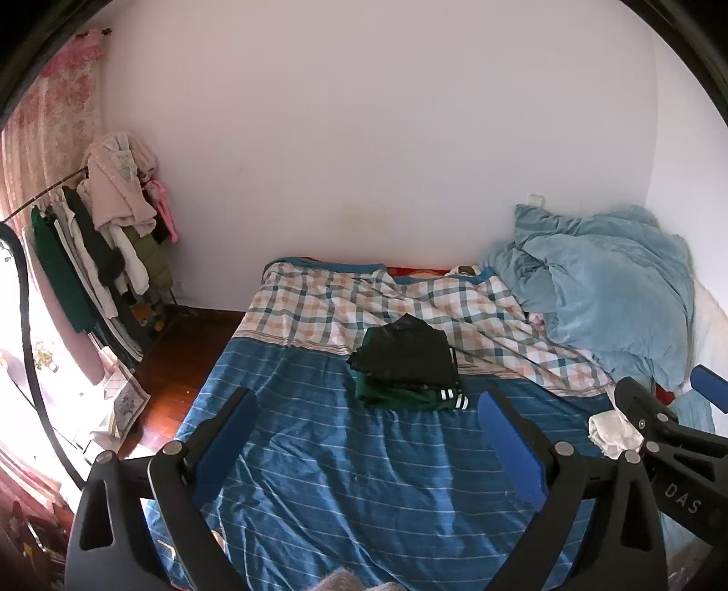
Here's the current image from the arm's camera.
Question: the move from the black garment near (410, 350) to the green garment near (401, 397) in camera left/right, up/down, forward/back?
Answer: left by 38 mm, down by 124 mm, back by 94 mm

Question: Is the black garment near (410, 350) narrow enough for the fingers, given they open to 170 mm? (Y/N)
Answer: N

